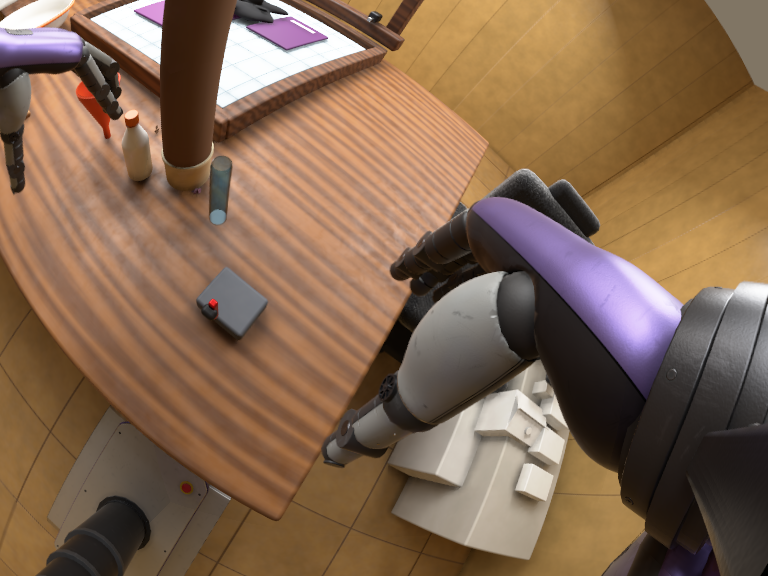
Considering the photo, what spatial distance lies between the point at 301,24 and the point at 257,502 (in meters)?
1.666

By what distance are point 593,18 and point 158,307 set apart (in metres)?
3.314

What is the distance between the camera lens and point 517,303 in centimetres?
11.7

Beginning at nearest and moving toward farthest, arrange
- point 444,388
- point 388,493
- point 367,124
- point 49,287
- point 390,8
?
point 444,388 < point 49,287 < point 367,124 < point 388,493 < point 390,8

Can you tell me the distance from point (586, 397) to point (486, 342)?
1.96 inches

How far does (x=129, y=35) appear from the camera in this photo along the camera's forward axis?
616 mm

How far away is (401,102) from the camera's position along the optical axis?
1184 millimetres

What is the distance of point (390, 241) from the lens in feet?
2.858

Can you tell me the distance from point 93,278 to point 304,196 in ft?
1.842

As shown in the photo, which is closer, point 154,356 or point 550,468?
point 154,356

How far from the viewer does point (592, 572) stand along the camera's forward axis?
74.3cm

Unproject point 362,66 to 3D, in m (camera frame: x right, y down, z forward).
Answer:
(-0.092, -0.944, 1.119)

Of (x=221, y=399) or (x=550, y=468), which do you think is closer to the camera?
(x=221, y=399)

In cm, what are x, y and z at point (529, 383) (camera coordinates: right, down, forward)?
(63.0, 41.3, 122.9)

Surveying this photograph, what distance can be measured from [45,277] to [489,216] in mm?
827

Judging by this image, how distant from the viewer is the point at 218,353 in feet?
1.850

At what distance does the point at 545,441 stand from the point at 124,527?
1497mm

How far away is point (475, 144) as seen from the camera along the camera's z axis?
1333 millimetres

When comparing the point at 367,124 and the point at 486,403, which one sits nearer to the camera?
the point at 367,124

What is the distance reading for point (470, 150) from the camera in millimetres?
1285

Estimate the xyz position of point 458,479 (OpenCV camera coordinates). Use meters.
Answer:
(0.296, 0.761, 1.077)

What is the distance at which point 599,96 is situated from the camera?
2.016m

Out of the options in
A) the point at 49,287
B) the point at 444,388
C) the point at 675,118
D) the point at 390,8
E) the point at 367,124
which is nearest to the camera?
the point at 444,388
